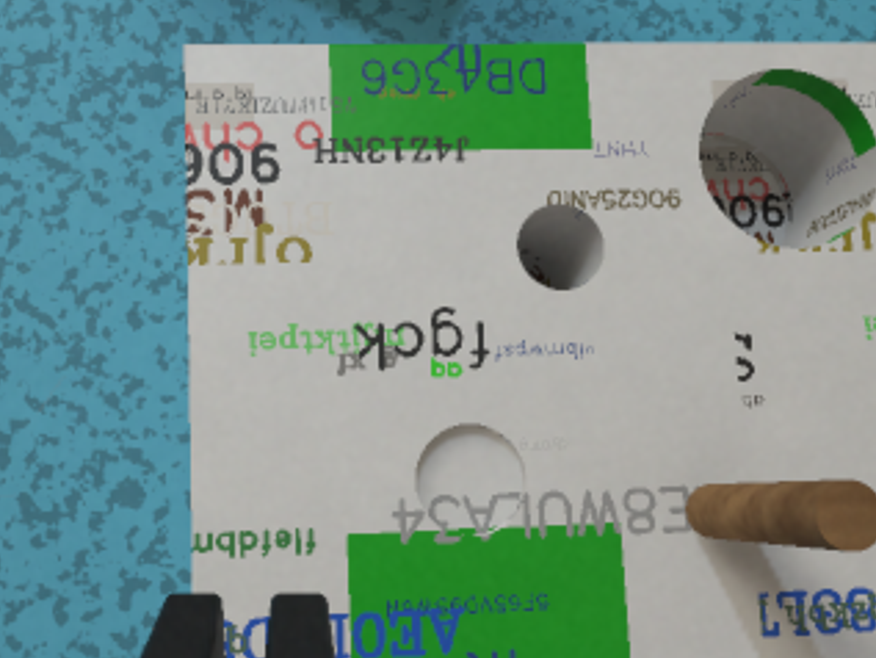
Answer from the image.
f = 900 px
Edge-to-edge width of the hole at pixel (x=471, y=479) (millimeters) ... 20
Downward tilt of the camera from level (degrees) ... 76
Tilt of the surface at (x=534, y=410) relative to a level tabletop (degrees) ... 0
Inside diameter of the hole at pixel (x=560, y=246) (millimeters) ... 17
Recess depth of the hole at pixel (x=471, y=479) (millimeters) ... 3
